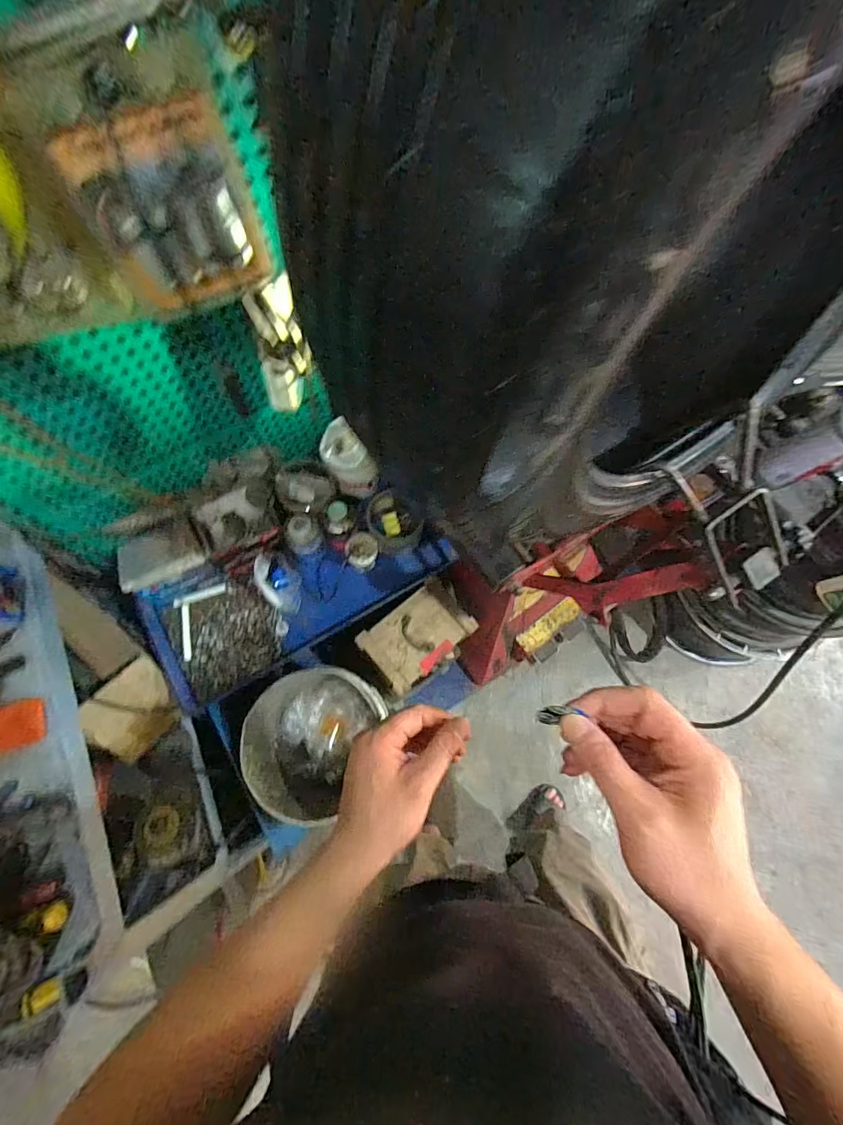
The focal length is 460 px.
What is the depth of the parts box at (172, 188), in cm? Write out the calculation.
Edge pixels: (121, 109), (203, 305)
True size ≈ 14.6 cm
Apparent size = √((203 - 121)² + (305 - 109)²) = 212 px
Distance = focal length · true size / apparent size = 460 · 14.6 / 212 = 31.7 cm
